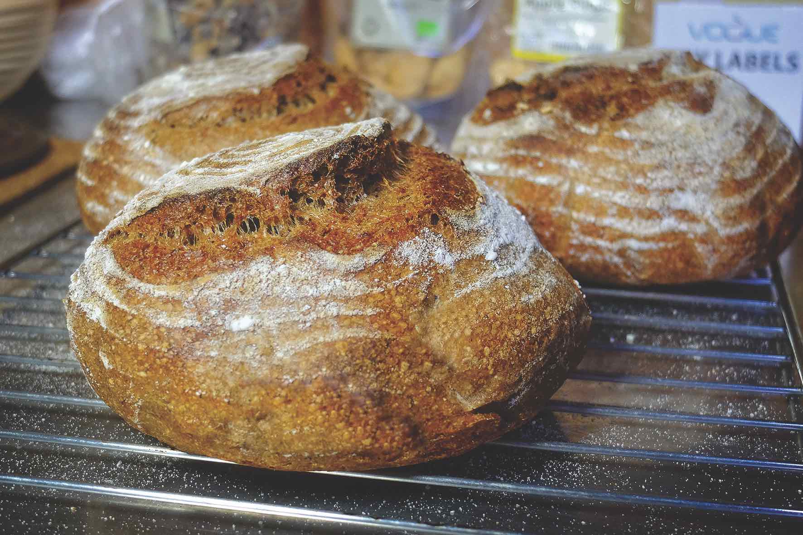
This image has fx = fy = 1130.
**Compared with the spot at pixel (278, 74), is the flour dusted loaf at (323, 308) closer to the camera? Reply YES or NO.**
YES.

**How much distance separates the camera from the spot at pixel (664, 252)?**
64.0 centimeters.

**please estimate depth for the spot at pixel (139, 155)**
66.4 centimeters.

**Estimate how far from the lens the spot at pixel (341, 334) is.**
48.2 centimeters.

